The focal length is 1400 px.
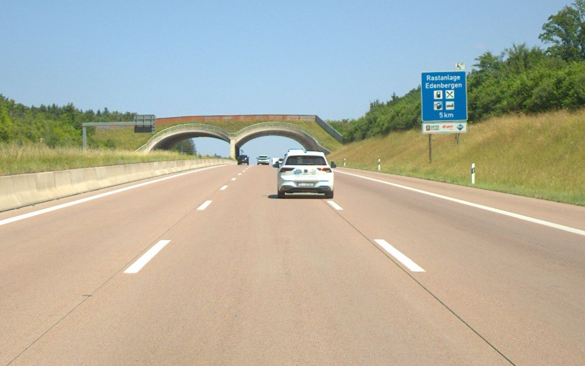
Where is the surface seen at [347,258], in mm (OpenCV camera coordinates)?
(743, 1022, 19203)

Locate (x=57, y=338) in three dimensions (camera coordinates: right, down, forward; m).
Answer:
(-1.85, 1.22, 11.04)

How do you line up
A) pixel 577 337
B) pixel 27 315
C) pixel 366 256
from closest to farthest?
pixel 577 337, pixel 27 315, pixel 366 256

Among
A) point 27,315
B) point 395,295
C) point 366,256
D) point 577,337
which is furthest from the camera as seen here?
point 366,256

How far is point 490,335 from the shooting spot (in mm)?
11473

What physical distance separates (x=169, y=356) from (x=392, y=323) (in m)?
2.62

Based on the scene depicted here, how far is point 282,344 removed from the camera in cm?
1085

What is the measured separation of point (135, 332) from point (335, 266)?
660 cm

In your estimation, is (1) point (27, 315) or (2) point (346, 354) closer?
(2) point (346, 354)

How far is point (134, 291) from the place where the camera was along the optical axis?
1467 centimetres

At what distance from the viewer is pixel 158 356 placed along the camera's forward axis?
400 inches

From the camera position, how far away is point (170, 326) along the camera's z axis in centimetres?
1187

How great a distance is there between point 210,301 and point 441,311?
90.6 inches

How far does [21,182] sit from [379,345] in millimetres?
25546

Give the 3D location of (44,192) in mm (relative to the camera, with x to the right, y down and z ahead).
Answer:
(-6725, 250, 37966)

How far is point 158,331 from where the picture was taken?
1146 cm

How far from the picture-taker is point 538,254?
20114 mm

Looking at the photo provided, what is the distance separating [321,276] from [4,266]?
405 cm

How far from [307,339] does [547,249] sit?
10.7 m

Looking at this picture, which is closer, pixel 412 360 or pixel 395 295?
pixel 412 360

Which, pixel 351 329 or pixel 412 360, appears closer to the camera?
pixel 412 360

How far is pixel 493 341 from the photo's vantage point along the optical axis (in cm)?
1108

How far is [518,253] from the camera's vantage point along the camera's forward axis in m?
20.2
